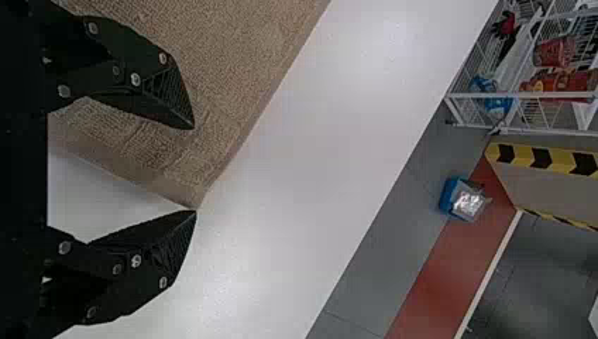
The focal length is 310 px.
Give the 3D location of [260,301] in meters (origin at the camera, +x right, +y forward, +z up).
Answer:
(-0.037, 0.258, -0.113)

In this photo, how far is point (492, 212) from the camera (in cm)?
225.3

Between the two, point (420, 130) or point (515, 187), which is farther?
point (515, 187)

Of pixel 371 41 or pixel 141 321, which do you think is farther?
pixel 371 41

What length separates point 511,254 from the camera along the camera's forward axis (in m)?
2.579

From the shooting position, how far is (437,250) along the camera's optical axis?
1.922m

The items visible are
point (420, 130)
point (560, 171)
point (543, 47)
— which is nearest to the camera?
point (420, 130)

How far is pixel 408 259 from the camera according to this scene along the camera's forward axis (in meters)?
1.758

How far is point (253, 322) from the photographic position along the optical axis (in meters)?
0.257

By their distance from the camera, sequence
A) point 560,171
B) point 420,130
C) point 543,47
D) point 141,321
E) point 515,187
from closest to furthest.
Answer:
point 141,321, point 420,130, point 543,47, point 560,171, point 515,187

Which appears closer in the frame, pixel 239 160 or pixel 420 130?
pixel 239 160

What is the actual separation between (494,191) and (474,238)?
1.210ft

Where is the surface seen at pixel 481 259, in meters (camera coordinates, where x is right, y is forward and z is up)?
(1.340, 2.287, -0.684)

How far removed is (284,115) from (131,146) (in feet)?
0.359

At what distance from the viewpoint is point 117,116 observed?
0.180m

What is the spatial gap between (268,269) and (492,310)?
10.046 feet

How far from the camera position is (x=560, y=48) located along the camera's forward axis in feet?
4.070

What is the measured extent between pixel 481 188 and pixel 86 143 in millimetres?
2024

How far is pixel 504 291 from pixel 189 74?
3265 millimetres

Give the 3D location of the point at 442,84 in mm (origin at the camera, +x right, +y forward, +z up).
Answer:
(154, 339, 94)

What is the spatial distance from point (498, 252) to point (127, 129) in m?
2.877

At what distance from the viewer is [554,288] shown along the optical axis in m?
3.407

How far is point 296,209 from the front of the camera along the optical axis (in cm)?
26.3
